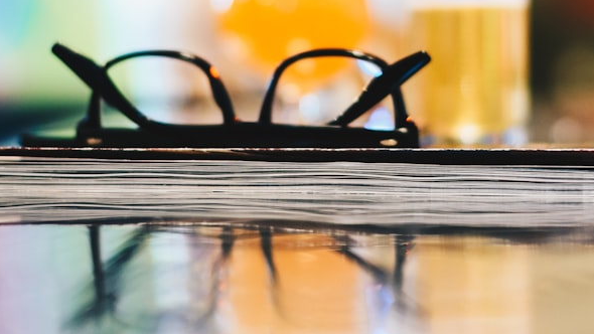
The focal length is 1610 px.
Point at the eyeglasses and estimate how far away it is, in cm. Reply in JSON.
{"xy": [228, 116], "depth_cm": 62.5}
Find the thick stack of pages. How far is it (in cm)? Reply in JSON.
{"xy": [297, 188], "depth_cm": 58.5}
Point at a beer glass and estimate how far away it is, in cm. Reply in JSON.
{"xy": [469, 40], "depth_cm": 83.1}
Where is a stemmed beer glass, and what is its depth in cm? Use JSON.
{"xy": [292, 3], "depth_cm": 97.6}
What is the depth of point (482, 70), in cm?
83.2
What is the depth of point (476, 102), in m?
0.837
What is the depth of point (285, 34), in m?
0.985
